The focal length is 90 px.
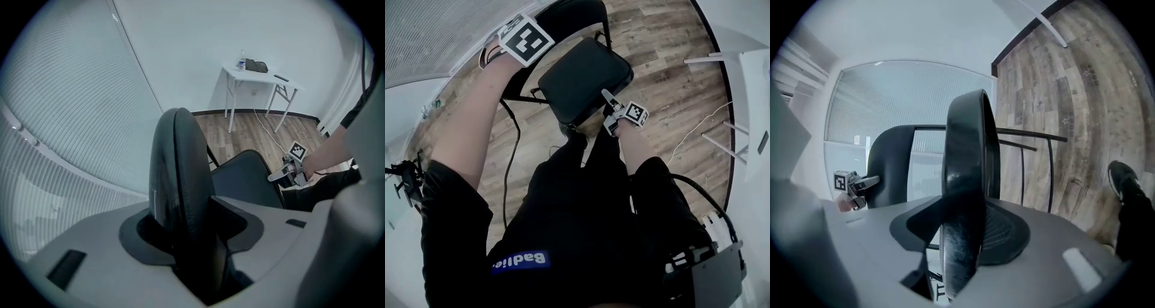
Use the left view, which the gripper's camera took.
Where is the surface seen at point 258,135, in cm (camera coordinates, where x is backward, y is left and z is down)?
(-116.7, -96.8, -27.0)

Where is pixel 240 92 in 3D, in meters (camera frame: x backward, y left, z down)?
(-1.154, -0.728, -0.941)

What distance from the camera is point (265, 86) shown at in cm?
98.4

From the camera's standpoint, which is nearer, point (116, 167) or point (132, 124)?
point (116, 167)

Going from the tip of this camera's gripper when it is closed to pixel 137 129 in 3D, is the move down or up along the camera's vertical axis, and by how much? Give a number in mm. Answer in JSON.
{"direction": "up", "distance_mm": 282}

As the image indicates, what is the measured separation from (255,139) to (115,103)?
162.5 centimetres

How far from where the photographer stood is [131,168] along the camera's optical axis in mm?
686

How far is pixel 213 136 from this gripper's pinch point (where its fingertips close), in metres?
1.26

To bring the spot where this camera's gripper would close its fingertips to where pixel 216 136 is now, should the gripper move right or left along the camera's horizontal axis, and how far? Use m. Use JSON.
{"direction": "right", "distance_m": 0.330}

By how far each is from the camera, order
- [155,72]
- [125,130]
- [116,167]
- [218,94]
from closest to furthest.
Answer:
[116,167], [125,130], [155,72], [218,94]

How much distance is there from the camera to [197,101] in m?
1.37

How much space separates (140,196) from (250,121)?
5.973 ft

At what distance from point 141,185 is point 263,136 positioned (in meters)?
1.66

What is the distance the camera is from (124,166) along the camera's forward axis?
62.1 cm

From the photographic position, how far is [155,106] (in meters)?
1.09

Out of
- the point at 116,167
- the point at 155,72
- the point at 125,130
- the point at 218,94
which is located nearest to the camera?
the point at 116,167

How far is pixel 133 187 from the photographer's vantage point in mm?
677

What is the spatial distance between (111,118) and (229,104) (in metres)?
1.56

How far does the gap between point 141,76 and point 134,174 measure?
1074mm

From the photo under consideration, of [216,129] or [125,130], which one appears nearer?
[125,130]

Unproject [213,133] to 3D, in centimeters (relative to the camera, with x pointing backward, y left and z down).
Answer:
(-133.6, -30.5, -30.3)

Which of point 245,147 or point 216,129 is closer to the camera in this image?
point 245,147

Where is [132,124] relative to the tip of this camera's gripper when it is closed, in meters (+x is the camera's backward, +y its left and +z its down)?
(-0.602, 0.559, -0.311)

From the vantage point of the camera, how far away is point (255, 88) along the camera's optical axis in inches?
41.57

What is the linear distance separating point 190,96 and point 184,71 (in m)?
0.39

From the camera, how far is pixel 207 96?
4.224 feet

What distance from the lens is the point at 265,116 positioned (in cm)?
129.3
